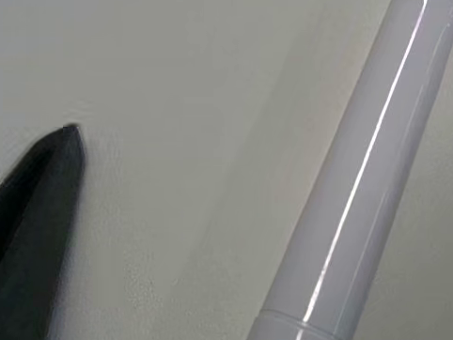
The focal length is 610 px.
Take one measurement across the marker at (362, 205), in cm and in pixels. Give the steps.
Real span ~ 1.8 cm
Edge pixels: (313, 187), (393, 217)
Apparent span = sqrt((393 - 313)**2 + (217 - 187)**2) = 85 px
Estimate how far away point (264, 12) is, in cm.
15.9
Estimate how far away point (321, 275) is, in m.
0.12
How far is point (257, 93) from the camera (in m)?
0.15
